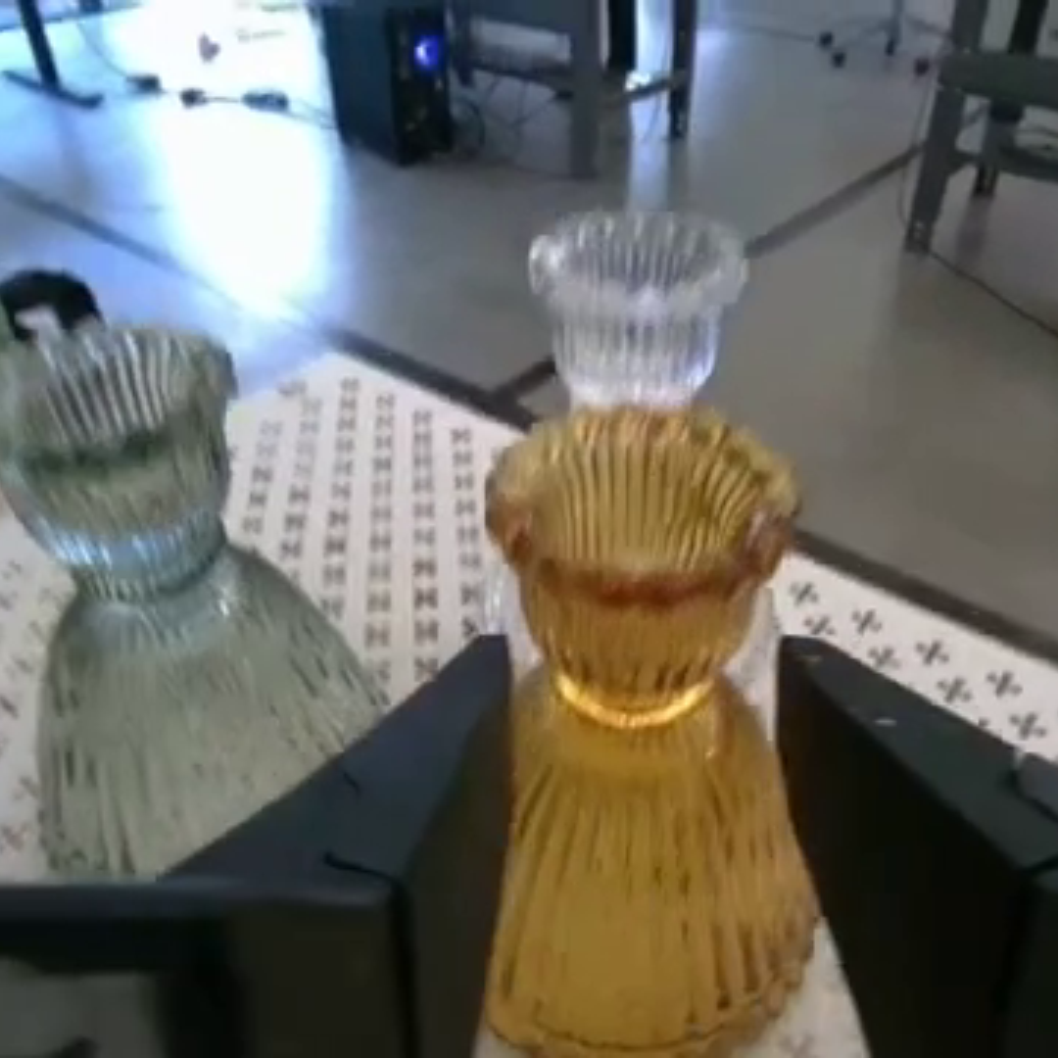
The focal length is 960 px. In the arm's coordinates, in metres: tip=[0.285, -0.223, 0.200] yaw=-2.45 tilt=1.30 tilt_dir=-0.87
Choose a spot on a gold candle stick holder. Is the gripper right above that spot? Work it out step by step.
Gold candle stick holder: at (653, 941)
Going straight down, the gripper lands at: (666, 684)
Offset right in the picture ≈ -0.002 m
Offset up in the picture ≈ -0.010 m
Picture right, in the arm's axes = (cos(yaw), sin(yaw)) = (cos(-2.45), sin(-2.45)) = (-0.770, -0.638)
Picture up, in the arm's axes = (-sin(yaw), cos(yaw)) = (0.638, -0.770)
Move = offset right · picture right + offset up · picture up = -0.002 · (-0.770, -0.638) + (-0.010) · (0.638, -0.770) = (-0.005, 0.009) m
Target = tip + move = (0.285, -0.223) + (-0.005, 0.009) = (0.280, -0.214) m
Distance to move = √((-0.005)² + 0.009²) = 0.010 m
Lined up (within 0.02 m)? 0.010 < 0.02, so yes
